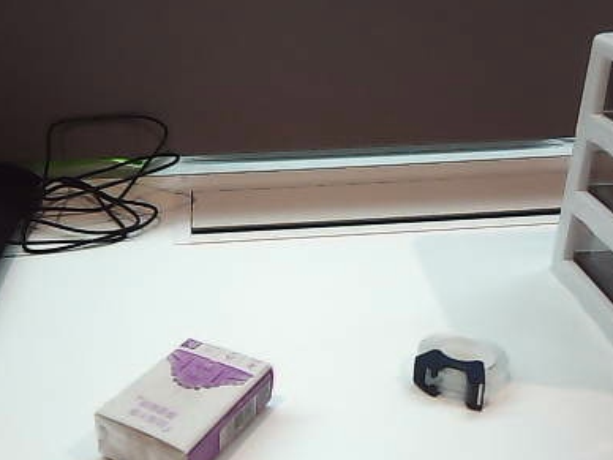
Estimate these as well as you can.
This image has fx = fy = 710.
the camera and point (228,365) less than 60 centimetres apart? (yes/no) yes
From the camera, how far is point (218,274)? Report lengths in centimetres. 50.1 centimetres
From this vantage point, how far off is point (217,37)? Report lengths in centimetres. 62.0 centimetres
